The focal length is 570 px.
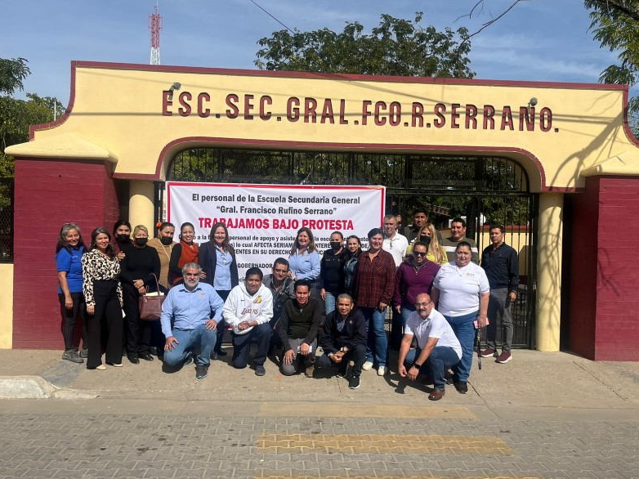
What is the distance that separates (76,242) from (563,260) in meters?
6.63

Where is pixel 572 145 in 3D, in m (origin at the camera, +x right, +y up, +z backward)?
(3.55, 1.31, -7.94)

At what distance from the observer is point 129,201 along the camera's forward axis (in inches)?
309

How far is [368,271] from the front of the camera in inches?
258

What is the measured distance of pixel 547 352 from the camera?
26.2 feet

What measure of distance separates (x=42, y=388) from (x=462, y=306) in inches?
180

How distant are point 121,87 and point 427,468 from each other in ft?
19.9

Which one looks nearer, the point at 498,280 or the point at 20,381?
the point at 20,381

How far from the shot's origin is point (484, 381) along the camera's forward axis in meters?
6.73

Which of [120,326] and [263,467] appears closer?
[263,467]

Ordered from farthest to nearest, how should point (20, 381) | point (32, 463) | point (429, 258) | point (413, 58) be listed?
point (413, 58) > point (429, 258) > point (20, 381) > point (32, 463)

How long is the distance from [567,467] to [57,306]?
607 cm

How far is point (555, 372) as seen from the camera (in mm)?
7068

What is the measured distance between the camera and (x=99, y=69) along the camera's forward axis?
7.53 metres

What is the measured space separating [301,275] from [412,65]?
616 inches

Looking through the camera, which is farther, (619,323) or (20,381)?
(619,323)

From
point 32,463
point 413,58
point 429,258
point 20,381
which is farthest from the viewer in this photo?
point 413,58

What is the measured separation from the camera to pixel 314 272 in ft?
23.4

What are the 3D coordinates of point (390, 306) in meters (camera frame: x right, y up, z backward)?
(0.92, -0.87, -7.31)

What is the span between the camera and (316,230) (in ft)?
25.8

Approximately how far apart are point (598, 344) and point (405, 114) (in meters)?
4.02

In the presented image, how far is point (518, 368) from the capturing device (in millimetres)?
7165

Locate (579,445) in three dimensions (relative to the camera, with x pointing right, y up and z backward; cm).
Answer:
(226, -178, -491)
